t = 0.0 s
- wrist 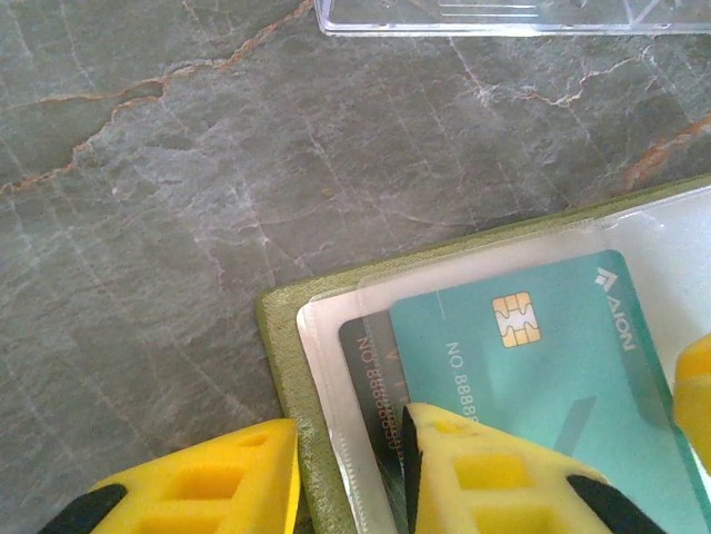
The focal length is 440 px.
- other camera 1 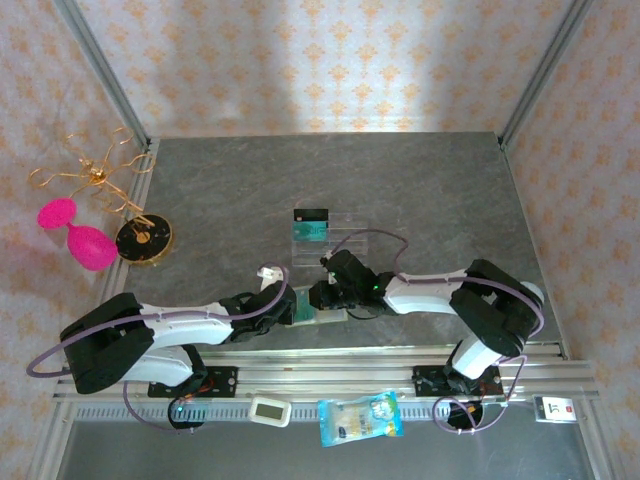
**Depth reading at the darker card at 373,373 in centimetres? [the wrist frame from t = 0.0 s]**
9.6

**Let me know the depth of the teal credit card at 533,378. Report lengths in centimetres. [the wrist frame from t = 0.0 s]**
9.5

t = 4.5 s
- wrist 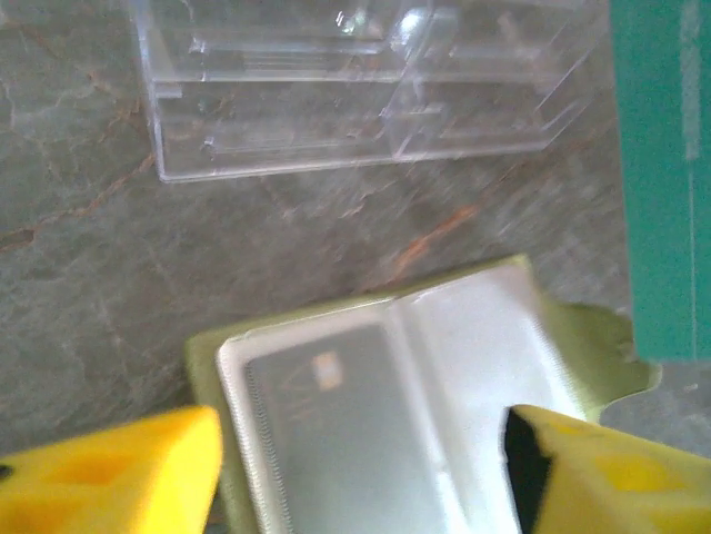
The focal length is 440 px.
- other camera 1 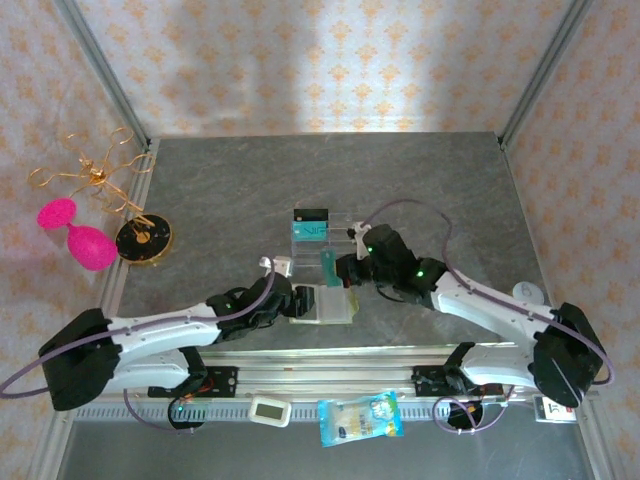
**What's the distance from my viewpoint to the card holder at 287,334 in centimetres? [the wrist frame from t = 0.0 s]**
9.7

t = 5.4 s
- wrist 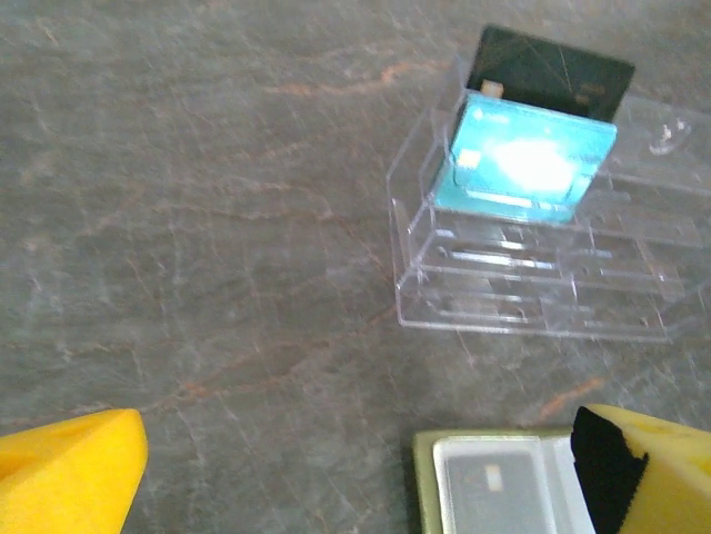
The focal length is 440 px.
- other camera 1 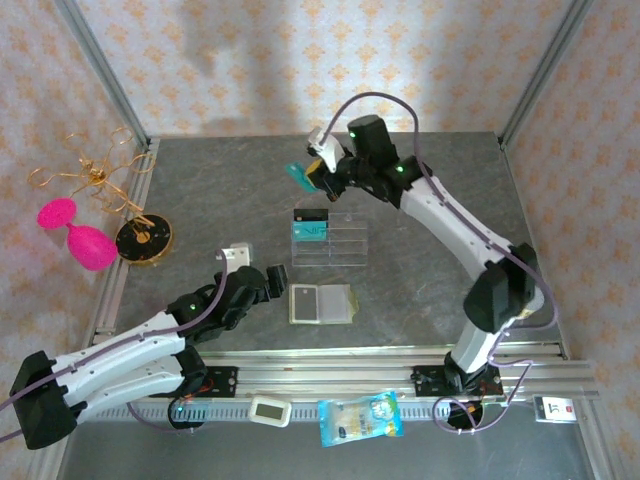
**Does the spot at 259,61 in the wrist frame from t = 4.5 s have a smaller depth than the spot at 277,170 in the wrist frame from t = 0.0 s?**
No

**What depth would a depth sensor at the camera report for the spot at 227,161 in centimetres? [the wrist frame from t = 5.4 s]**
26.2

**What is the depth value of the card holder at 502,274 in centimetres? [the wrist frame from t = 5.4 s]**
25.2

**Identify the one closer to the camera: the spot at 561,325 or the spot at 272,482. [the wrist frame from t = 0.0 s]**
spot at 272,482

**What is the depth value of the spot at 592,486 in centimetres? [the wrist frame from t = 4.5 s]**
6.0

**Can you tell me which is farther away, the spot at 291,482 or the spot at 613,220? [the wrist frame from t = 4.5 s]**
spot at 613,220

